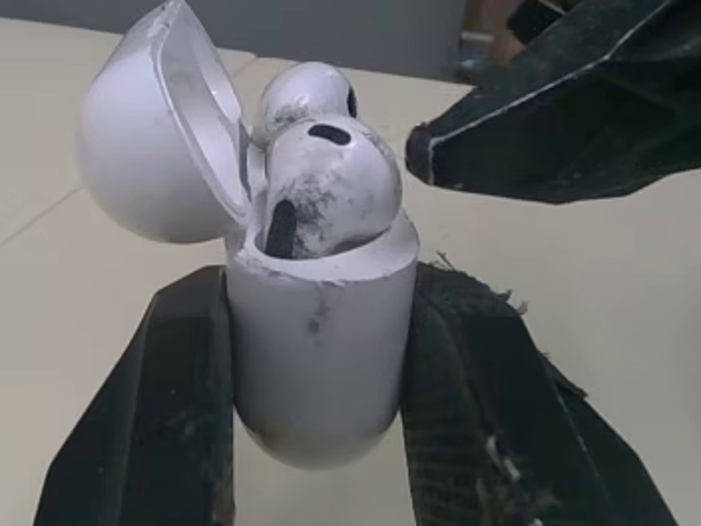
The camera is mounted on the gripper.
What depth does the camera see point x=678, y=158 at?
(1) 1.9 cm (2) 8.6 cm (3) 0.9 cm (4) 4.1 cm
2
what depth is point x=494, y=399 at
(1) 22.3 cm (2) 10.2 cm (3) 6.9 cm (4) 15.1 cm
3
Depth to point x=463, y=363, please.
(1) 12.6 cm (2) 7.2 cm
2
